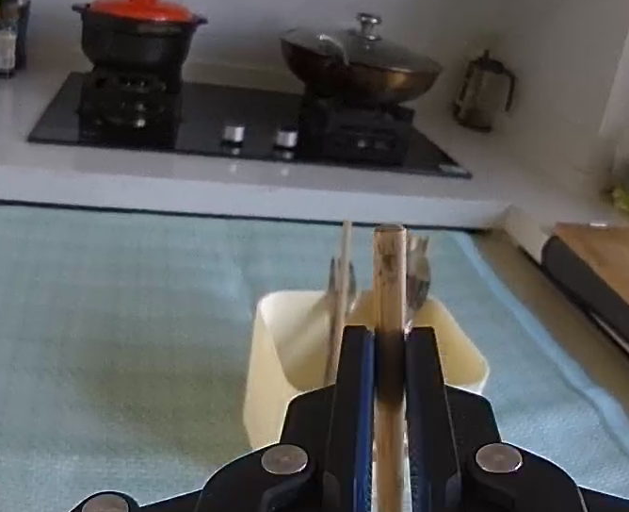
Determine whether pixel (604, 291) is positioned at a distance of less than 170 centimeters from the camera.
Options: Yes | No
Yes
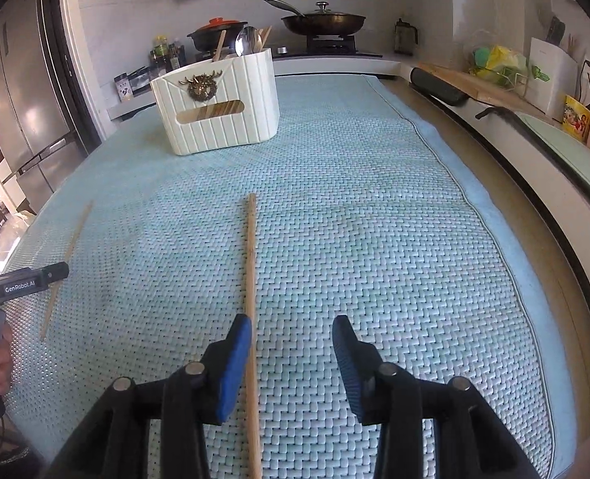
Determine whether pixel (499, 199) is positioned at a distance of less than 50 centimeters from the camera.
Options: Yes | No
Yes
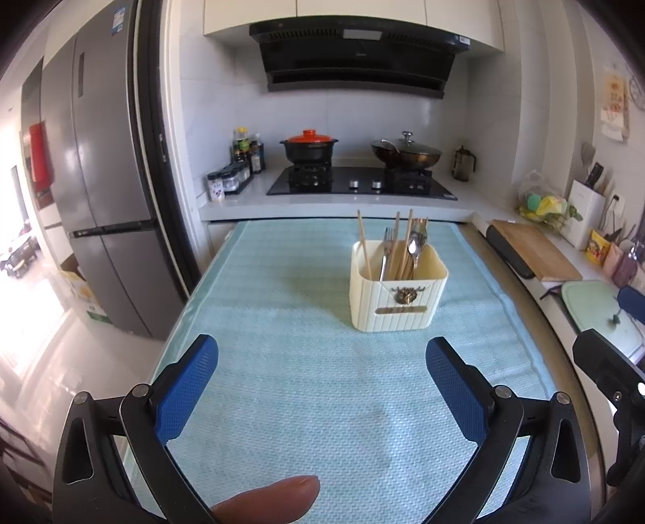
Determine whether pixel (293, 450) is positioned at a distance of less than 10 centimeters from the camera.
Options: No | Yes
No
